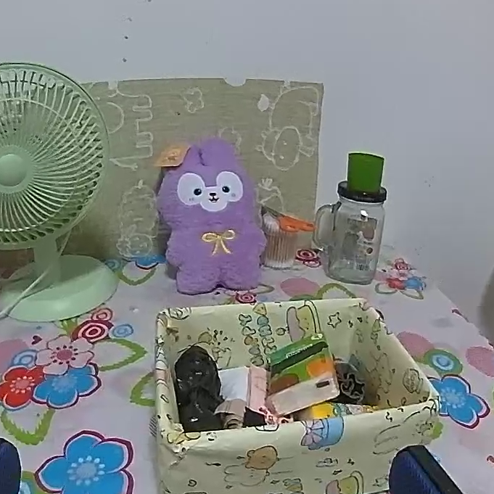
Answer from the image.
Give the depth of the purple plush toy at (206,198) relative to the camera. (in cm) 59.3 centimetres
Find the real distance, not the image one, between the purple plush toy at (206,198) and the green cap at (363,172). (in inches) 8.7 inches
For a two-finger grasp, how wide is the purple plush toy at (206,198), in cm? 12.7 centimetres
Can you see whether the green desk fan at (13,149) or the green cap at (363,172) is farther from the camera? the green cap
